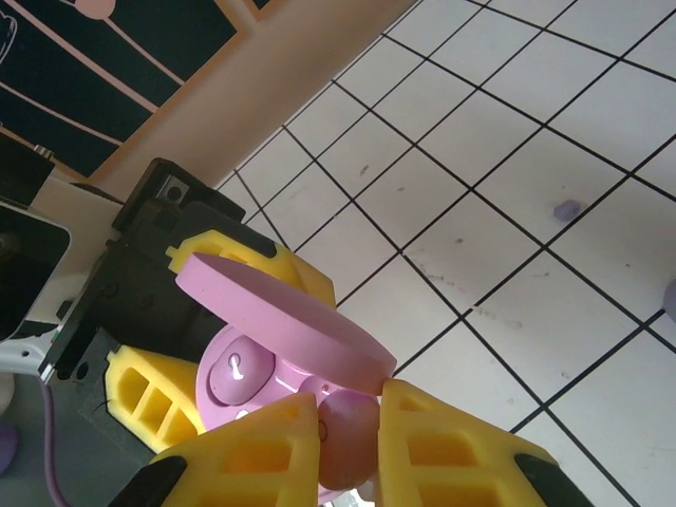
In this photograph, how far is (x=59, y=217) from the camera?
0.143 meters

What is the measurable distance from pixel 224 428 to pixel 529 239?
381 millimetres

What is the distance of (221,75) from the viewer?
61.4 centimetres

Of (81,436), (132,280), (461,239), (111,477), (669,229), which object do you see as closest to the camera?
(132,280)

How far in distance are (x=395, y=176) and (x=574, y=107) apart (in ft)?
0.649

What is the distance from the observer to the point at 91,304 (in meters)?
0.149

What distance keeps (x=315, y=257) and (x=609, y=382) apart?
1.031 ft

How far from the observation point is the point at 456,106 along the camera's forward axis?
1.638 feet

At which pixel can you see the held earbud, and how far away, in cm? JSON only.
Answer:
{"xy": [346, 449], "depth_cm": 7.8}

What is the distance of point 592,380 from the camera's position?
32.5cm

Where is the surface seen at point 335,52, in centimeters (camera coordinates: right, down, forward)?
(-0.4, -32.3, 65.1)

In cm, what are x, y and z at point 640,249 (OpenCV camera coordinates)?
(25.4, -0.7, 34.6)

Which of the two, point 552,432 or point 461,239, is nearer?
point 552,432

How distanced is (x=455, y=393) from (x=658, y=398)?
14.7 cm

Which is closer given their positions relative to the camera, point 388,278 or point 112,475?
point 388,278

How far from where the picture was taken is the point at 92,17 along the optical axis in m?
0.498

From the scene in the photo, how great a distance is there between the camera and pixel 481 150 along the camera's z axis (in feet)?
1.499

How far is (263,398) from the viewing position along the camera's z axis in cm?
11.4
